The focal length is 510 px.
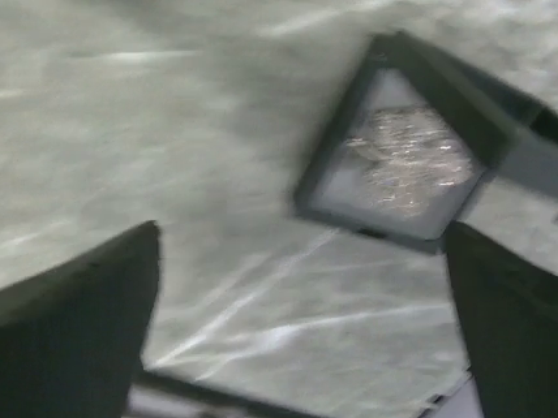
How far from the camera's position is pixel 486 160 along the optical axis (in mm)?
103

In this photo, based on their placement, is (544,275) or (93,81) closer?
(544,275)

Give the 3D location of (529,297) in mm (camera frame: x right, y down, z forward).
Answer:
(44, 16, 88)

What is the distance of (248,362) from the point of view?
234 mm

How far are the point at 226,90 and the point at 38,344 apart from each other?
3.87 inches

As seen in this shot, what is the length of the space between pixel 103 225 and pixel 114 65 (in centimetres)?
5.7

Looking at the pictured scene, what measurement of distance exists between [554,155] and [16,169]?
0.15 m

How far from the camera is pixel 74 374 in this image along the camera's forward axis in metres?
0.10

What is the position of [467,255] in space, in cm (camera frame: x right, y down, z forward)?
(4.7, 1.2, 12.6)

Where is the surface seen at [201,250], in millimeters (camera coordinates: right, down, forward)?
(-28, 15, 196)

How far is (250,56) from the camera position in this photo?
0.16 meters

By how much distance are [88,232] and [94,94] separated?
5.1cm

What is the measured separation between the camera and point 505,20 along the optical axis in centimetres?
16.8

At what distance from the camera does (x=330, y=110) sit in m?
0.17

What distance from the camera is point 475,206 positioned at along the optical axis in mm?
211

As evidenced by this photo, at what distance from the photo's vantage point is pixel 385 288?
22.7 centimetres

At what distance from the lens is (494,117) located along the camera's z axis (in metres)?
0.10

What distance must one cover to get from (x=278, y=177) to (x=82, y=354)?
0.10 meters

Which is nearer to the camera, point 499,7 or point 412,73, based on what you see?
point 412,73

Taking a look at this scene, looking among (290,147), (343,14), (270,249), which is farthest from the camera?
(270,249)

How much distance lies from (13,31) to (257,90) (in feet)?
0.23

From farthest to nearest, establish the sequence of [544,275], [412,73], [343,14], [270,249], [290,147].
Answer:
1. [270,249]
2. [290,147]
3. [343,14]
4. [412,73]
5. [544,275]

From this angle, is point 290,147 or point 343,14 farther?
point 290,147
